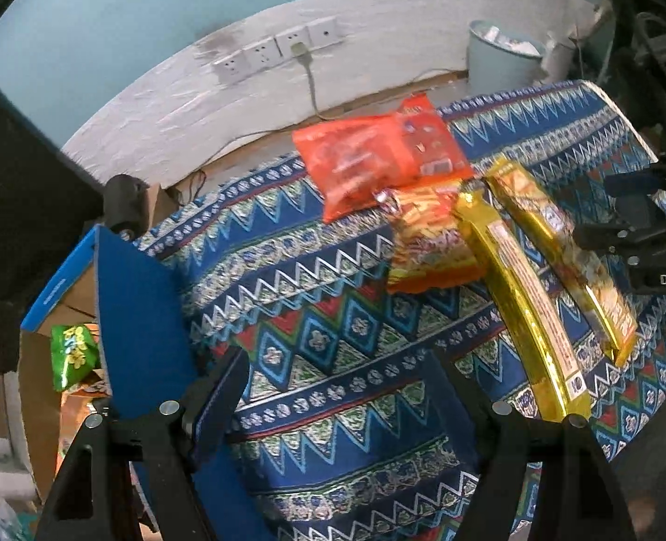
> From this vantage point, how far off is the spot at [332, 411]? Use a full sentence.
Relative to the camera, the spot at [332, 411] sits at a depth of 18.9 centimeters.
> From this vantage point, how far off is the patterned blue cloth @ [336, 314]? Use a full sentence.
Relative to the camera, the patterned blue cloth @ [336, 314] sits at a depth of 22.0 centimeters.
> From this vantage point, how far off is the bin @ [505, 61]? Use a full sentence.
Relative to the camera, the bin @ [505, 61] sits at a depth of 49.6 centimeters.
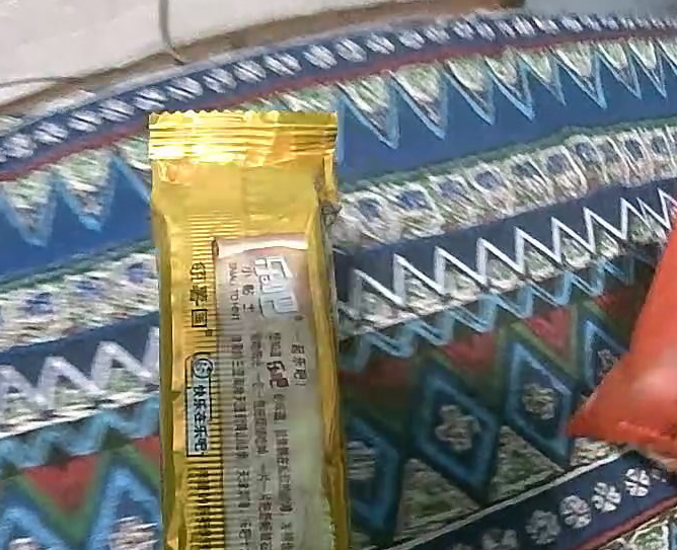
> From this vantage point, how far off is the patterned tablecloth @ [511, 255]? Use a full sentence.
Relative to the camera, the patterned tablecloth @ [511, 255] sits at a depth of 25.5 centimeters.
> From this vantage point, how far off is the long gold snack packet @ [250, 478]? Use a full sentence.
Relative to the camera, the long gold snack packet @ [250, 478] sits at a depth of 10.4 centimeters.
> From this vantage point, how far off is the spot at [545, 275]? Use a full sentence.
Relative to the camera, the spot at [545, 275] sits at a depth of 25.2 centimeters.
